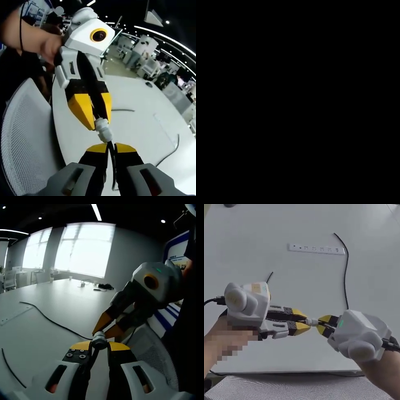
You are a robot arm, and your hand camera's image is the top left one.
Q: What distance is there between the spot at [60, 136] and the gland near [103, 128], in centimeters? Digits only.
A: 23.1
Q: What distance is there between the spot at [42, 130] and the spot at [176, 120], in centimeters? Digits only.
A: 99.5
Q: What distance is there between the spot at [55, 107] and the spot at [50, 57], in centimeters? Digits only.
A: 25.3
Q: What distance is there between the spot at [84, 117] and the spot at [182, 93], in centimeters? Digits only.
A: 124.8
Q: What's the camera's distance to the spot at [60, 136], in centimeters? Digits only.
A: 26.1
